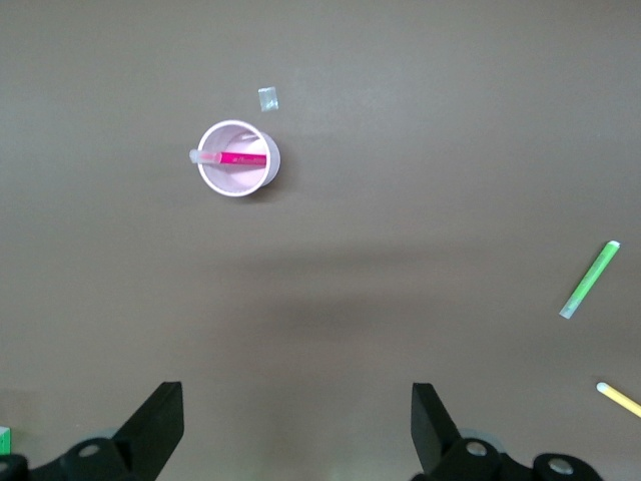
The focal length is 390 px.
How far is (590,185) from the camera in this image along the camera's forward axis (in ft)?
1.811

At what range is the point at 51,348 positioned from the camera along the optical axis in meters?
0.631

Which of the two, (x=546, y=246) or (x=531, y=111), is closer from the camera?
(x=531, y=111)

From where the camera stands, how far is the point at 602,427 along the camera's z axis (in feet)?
2.063

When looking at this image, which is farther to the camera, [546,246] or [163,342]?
[163,342]

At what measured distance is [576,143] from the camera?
54.1cm

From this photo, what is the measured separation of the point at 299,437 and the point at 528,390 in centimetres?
38.1

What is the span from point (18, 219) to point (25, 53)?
0.786ft

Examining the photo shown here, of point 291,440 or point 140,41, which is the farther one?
point 291,440

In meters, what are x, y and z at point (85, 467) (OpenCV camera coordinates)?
(-0.060, 0.056, 0.097)

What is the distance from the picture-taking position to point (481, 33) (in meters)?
0.515

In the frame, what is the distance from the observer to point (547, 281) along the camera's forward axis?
22.93 inches

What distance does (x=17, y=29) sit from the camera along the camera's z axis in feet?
1.748

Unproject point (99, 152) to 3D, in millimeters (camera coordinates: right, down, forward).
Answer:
(-328, -135, 564)

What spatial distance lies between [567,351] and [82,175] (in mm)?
789

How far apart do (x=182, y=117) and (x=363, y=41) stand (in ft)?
0.893

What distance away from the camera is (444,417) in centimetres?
12.2

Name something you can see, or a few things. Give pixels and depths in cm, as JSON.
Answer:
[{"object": "pink cup", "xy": [238, 189], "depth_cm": 51.7}]
